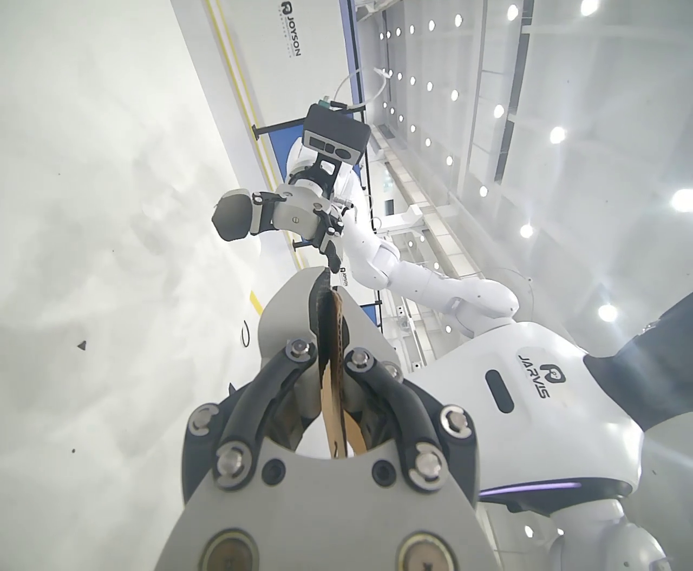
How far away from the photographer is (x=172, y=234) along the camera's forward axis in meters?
0.36

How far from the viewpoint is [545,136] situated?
350.9cm

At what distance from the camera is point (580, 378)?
0.36m

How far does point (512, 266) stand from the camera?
4.52 m

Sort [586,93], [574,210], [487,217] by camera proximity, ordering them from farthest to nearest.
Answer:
[487,217]
[574,210]
[586,93]

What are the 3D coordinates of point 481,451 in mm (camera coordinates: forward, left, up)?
(373, -226, -241)

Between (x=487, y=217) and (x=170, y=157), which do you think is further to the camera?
(x=487, y=217)

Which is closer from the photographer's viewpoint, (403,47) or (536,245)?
(536,245)

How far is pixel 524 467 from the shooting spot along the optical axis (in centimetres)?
33.8

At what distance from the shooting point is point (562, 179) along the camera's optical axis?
3.44 metres

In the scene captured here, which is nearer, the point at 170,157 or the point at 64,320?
the point at 64,320

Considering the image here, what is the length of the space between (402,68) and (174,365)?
7772 millimetres

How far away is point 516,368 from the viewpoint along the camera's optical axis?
1.286 feet

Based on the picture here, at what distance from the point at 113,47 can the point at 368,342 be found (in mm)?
447

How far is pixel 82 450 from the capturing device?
0.637 feet

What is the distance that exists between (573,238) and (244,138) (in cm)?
446.3

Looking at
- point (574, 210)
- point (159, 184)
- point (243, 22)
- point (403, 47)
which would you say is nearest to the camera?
point (159, 184)

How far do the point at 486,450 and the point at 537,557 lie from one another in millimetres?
6368

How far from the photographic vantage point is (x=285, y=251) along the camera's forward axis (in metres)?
3.31

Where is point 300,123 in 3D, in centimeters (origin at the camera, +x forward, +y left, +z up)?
(264.5, 31.8, 174.1)

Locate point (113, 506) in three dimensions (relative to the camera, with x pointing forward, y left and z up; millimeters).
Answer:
(207, 193, -192)

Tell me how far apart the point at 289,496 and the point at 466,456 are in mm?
43

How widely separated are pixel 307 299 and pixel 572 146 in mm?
4875
